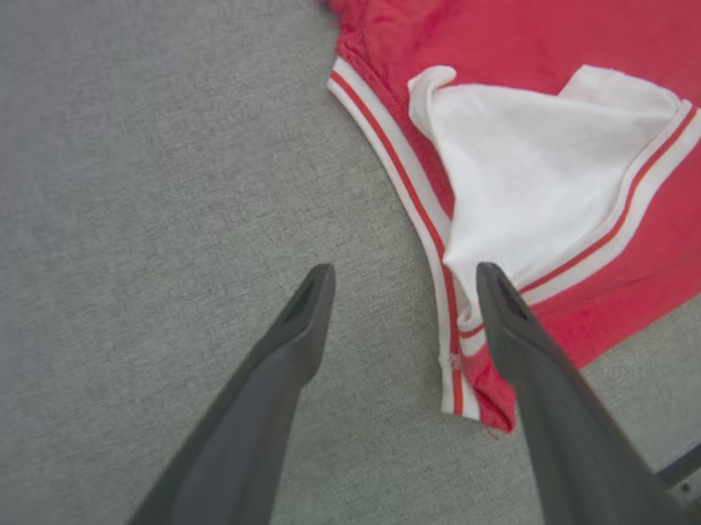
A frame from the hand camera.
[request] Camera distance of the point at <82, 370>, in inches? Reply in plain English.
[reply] The camera is separated from the point at <82, 370> by 6.3 in.
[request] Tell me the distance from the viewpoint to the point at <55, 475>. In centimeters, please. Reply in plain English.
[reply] The depth of the point at <55, 475> is 15.5 cm.
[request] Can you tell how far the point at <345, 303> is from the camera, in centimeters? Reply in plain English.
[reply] The estimated depth of the point at <345, 303> from the camera is 15.7 cm.
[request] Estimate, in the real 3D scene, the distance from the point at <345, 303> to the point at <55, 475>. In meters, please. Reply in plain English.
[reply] The distance of the point at <345, 303> from the point at <55, 475> is about 0.138 m.
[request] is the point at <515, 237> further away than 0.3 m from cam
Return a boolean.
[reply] false
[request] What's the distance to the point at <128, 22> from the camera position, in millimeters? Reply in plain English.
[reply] Seen from the camera, the point at <128, 22> lies at a depth of 182 mm.
